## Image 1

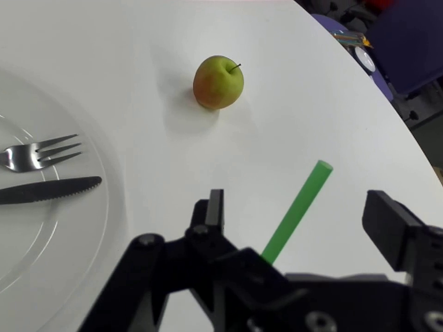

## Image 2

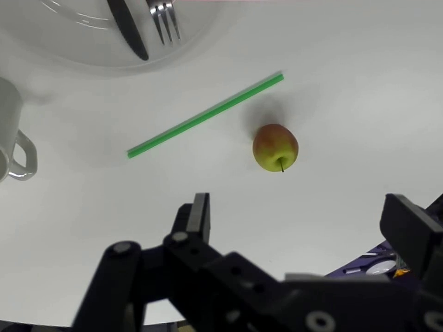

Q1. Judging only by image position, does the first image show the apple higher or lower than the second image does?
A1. higher

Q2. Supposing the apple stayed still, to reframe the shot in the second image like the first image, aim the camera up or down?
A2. down

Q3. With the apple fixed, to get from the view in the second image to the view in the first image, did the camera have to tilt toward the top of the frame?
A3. no

